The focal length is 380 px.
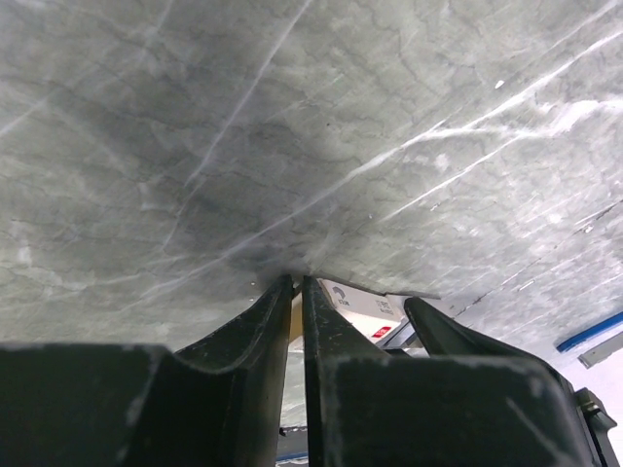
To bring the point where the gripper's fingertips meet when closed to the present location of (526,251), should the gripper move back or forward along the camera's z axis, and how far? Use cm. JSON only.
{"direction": "forward", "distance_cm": 6.7}

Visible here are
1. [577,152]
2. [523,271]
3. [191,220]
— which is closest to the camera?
[191,220]

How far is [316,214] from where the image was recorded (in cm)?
12.7

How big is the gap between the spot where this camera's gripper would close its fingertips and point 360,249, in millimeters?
29

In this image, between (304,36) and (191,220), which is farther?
(191,220)

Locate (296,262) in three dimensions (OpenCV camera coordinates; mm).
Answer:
(-5, 10, 143)

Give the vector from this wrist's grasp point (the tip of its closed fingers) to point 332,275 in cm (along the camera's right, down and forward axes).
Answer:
(1.5, -0.1, 1.0)

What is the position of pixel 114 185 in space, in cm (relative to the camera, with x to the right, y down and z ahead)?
(-4.8, -1.2, 9.2)

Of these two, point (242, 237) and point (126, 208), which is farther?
point (242, 237)

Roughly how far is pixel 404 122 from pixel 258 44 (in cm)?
5.0

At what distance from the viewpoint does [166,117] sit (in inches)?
3.34

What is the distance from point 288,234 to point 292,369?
0.385ft

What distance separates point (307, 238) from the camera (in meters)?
0.14

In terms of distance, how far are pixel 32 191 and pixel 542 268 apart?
0.27 m

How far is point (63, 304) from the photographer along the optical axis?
4.54 inches

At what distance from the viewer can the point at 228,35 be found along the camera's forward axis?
0.08 metres

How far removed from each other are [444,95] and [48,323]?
0.459ft

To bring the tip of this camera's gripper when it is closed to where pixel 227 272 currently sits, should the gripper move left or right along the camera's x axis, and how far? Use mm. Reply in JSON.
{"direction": "left", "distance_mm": 23}

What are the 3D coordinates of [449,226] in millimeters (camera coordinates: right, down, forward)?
(60, -4, 164)

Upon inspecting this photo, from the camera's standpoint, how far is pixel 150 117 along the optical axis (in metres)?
0.08

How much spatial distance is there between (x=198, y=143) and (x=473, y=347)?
0.509 ft

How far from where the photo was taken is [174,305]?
0.14 metres

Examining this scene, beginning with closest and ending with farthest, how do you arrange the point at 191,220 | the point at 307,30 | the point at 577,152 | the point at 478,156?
the point at 307,30, the point at 191,220, the point at 478,156, the point at 577,152

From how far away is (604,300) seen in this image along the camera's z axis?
0.39 metres

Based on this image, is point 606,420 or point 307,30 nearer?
point 307,30

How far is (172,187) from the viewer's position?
3.89 inches
